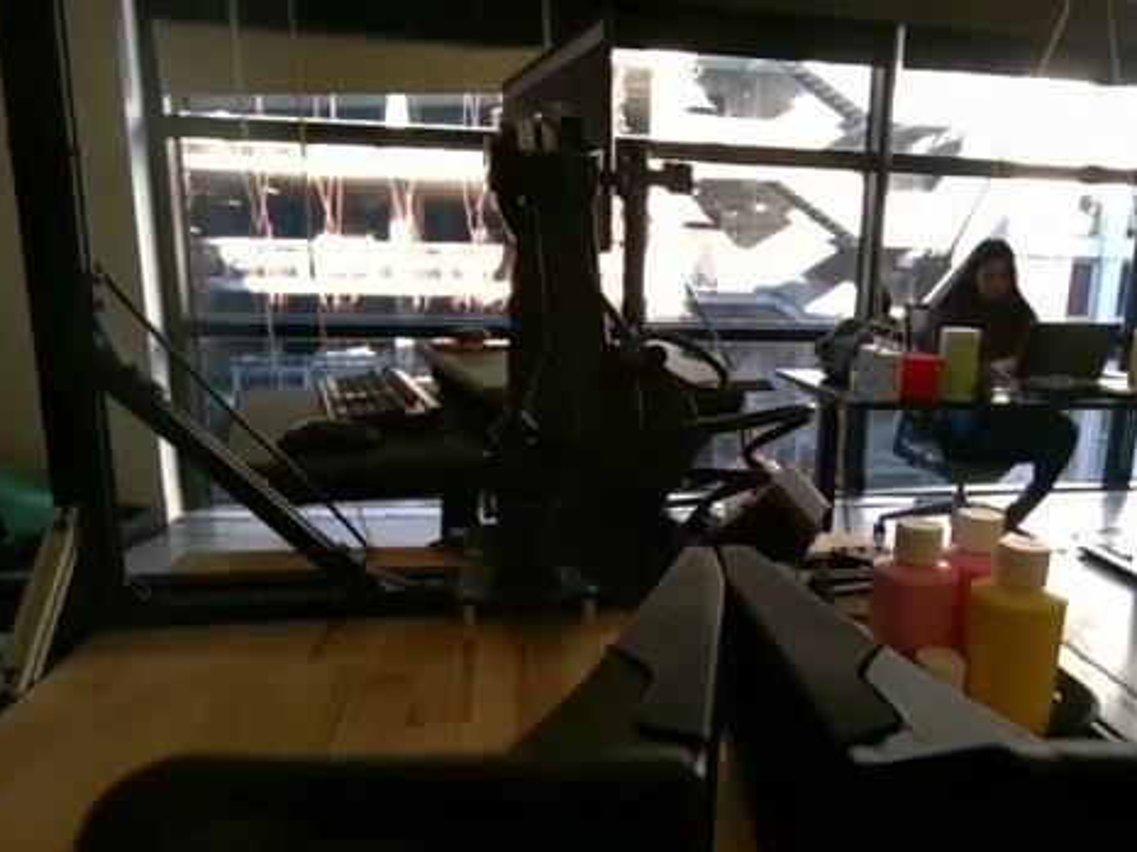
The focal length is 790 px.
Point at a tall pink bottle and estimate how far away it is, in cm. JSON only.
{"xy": [908, 609], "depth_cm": 45.5}
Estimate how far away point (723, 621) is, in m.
0.083
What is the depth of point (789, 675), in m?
0.071
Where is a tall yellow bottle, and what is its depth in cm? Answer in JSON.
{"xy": [1016, 613], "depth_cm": 42.1}
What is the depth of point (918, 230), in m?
3.692
